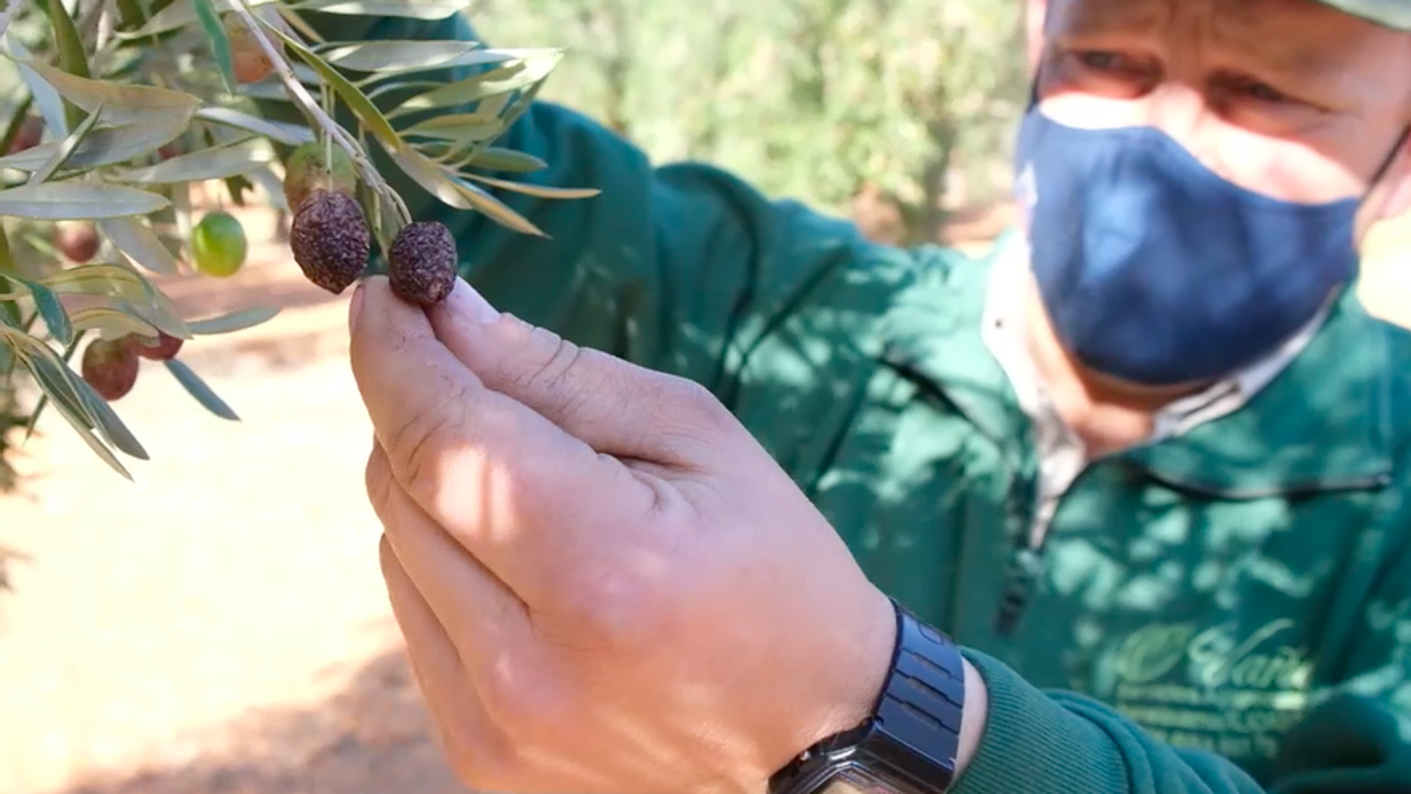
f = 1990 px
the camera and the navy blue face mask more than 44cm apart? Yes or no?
yes
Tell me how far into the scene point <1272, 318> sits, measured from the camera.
86.5cm
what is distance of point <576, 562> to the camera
53.1cm
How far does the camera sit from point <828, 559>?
56.7cm
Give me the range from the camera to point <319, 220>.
51.4cm
